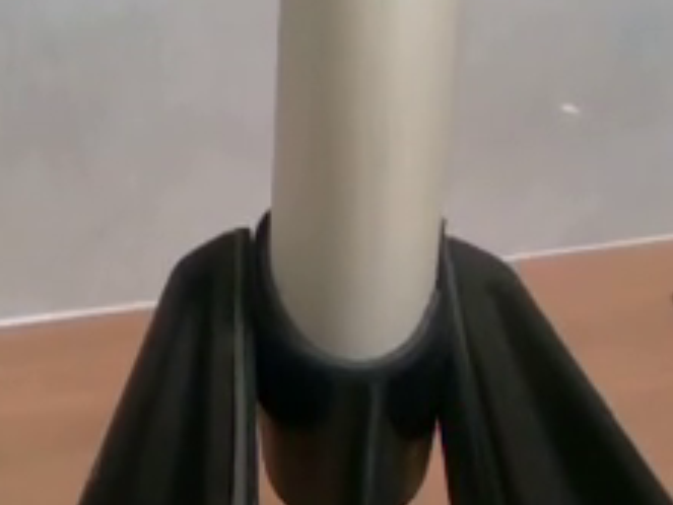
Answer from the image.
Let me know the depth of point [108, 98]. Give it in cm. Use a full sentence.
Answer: The z-distance from the camera to point [108, 98] is 64.6 cm.
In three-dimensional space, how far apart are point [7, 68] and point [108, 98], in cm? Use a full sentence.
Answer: The real-world distance between point [7, 68] and point [108, 98] is approximately 6.6 cm.
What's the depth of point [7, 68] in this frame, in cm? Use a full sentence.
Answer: Along the camera's viewing axis, point [7, 68] is 61.4 cm out.
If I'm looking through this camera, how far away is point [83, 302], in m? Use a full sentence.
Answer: Point [83, 302] has a depth from the camera of 0.719 m.
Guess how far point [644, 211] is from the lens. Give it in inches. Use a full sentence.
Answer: Measured from the camera, point [644, 211] is 33.3 in away.
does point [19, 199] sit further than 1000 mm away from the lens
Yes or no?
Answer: No
